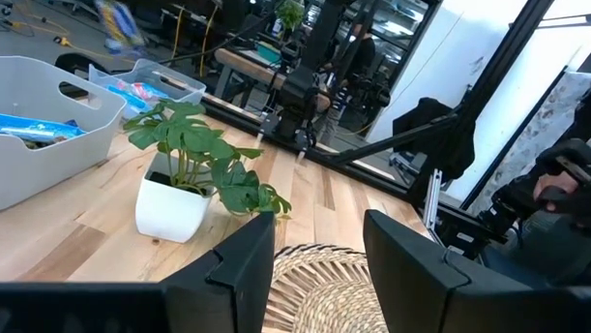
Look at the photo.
<question>What's the range from the camera to point (262, 248)?</question>
<answer>8.1 centimeters.</answer>
<question>Going by depth from the camera, is point (195, 166) the nearer one relative to point (554, 113)?</question>
<answer>Yes.</answer>
<question>Kindly provide the distance between point (309, 263) and point (276, 265).</question>
<answer>4.7 centimeters.</answer>
